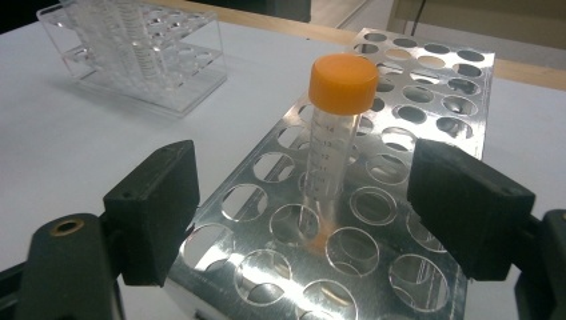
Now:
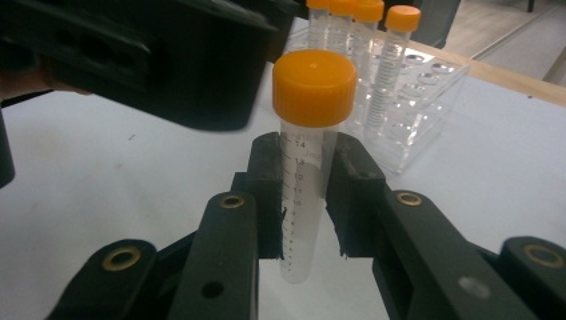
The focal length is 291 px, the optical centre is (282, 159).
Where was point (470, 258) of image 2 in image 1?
on the gripper
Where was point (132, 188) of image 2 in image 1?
out of view
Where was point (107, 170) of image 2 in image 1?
out of view
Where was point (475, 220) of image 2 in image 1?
[240, 138]
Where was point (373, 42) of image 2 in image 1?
out of view
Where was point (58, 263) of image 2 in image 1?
out of view
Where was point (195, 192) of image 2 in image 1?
out of view
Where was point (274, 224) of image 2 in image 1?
on the gripper
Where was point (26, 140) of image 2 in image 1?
out of view
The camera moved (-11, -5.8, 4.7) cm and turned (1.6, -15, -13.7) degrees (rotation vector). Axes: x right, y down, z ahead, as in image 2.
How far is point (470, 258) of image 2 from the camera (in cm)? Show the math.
Match in image 1: it moves with the camera, so can't triangulate
Estimated depth ≈ 5.4 cm
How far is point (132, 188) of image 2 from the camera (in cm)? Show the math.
Match in image 1: out of view, so can't triangulate
Estimated depth ≈ 24.5 cm
